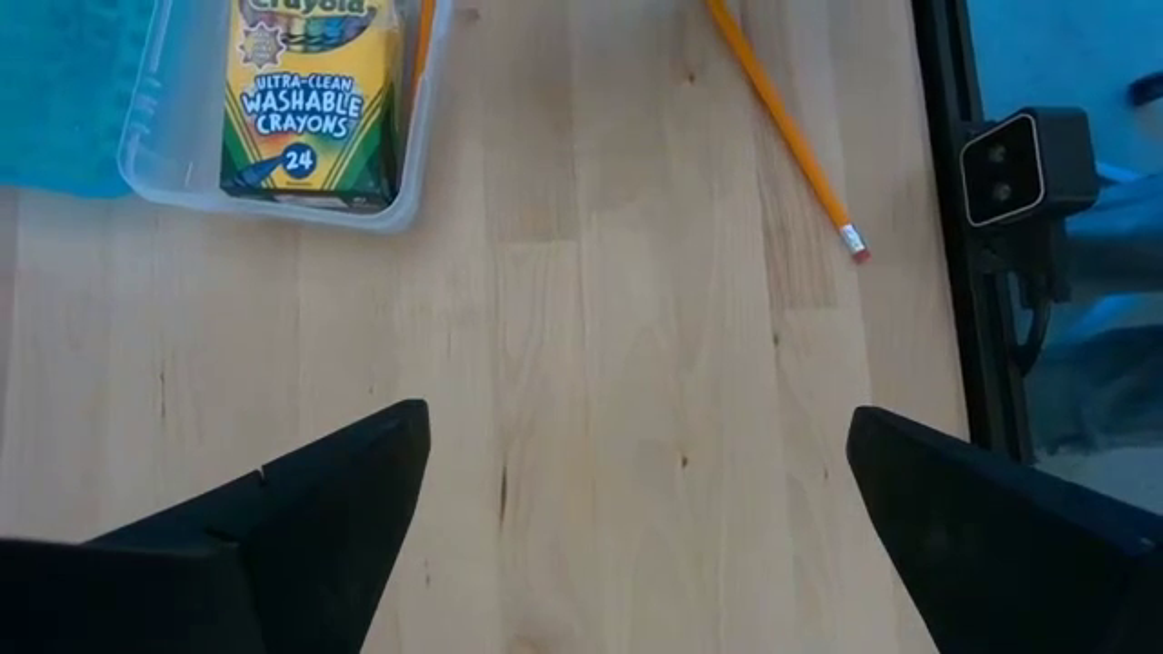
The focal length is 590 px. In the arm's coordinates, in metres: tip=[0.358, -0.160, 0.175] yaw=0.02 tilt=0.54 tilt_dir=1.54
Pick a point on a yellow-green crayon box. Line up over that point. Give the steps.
Yellow-green crayon box: pixel (313, 148)
Going straight down, the gripper lands at: (596, 443)
Gap right in the picture ≈ -0.128 m
Gap up in the picture ≈ 0.129 m
Picture right, in the arm's axes = (cos(yaw), sin(yaw)) = (cos(0.02), sin(0.02)) = (1.000, 0.020)
Picture up, in the arm's axes = (-sin(yaw), cos(yaw)) = (-0.020, 1.000)
Move = gap right × picture right + gap up × picture up = -0.128 × (1.000, 0.020) + 0.129 × (-0.020, 1.000) = (-0.131, 0.126) m
New position = tip + move = (0.358, -0.160) + (-0.131, 0.126) = (0.227, -0.034) m
Length of the move = √((-0.131)² + 0.126²) = 0.182 m
Lined up already (within 0.02 m)? 0.182 ≥ 0.02, so no
